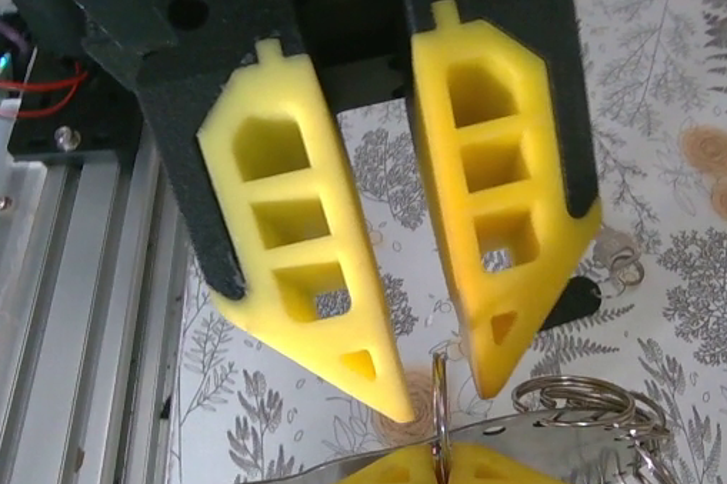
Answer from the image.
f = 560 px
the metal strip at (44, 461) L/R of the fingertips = left
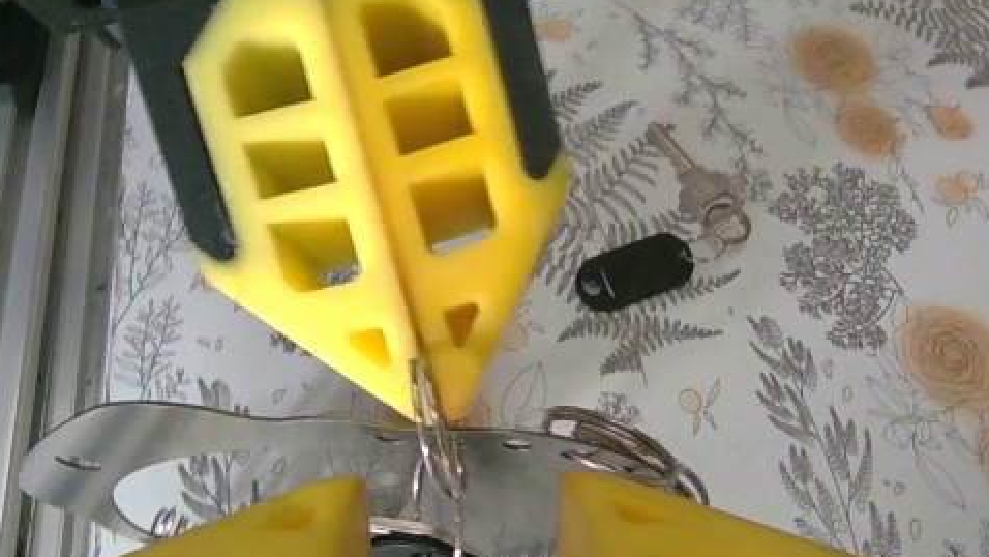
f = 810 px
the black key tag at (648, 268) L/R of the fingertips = right
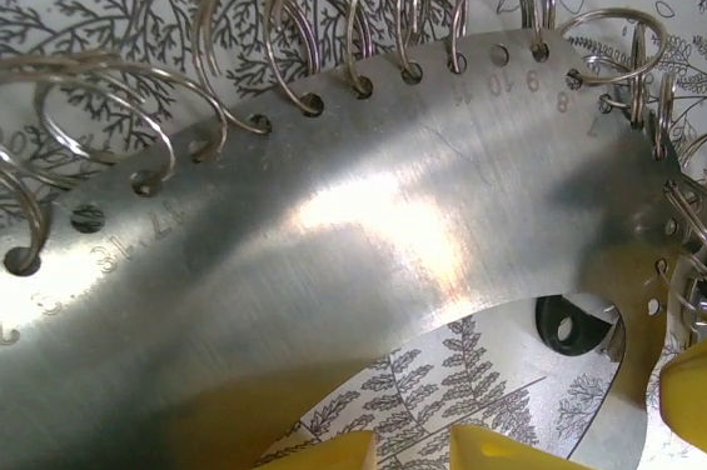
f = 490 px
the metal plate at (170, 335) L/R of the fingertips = left
